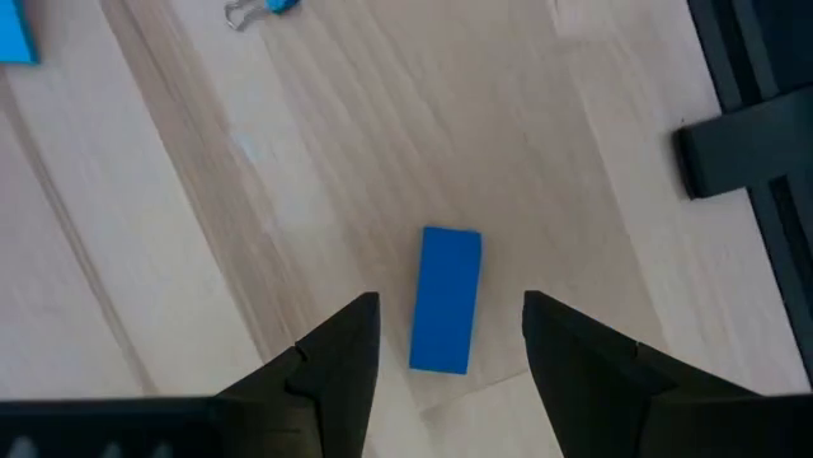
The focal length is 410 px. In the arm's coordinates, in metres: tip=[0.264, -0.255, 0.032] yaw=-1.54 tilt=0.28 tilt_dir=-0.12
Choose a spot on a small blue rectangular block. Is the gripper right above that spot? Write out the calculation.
Small blue rectangular block: pixel (446, 302)
Where the gripper would land: (436, 282)
Gap right in the image: about 0.004 m
Gap up in the image: about -0.007 m
Image right, in the arm's axes = (cos(yaw), sin(yaw)) = (cos(-1.54), sin(-1.54)) = (0.031, -1.000)
Image up, in the arm's axes = (-sin(yaw), cos(yaw)) = (1.000, 0.031)
Move = gap right * image right + gap up * image up = 0.004 * (0.031, -1.000) + (-0.007) * (1.000, 0.031) = (-0.007, -0.004) m
Goal = tip + move = (0.264, -0.255) + (-0.007, -0.004) = (0.257, -0.259) m
Distance to move = sqrt((-0.007)^2 + (-0.004)^2) = 0.008 m
Lined up (within 0.02 m)? 0.008 < 0.02, so yes
